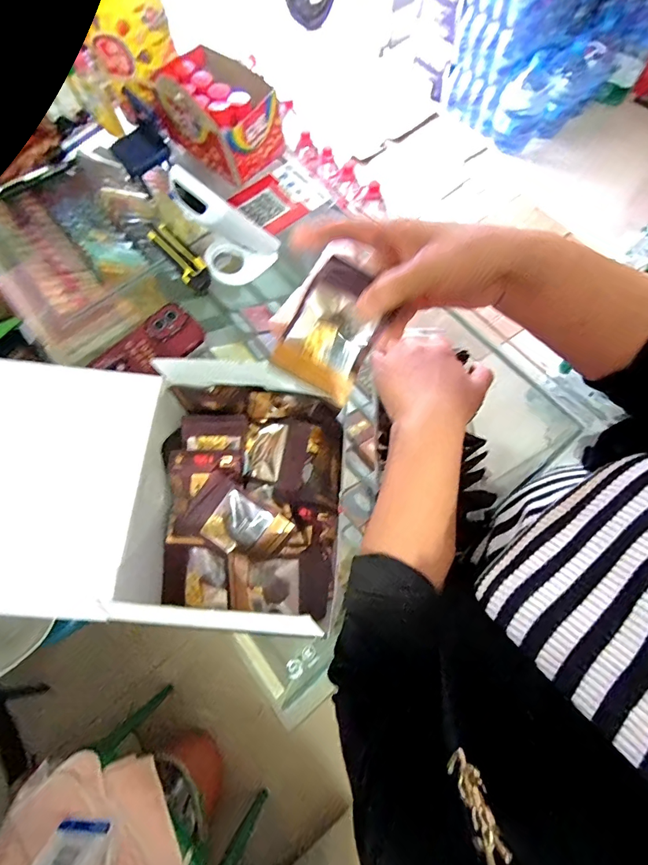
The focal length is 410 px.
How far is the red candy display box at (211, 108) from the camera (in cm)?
63.3
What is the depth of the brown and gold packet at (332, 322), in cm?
32.3
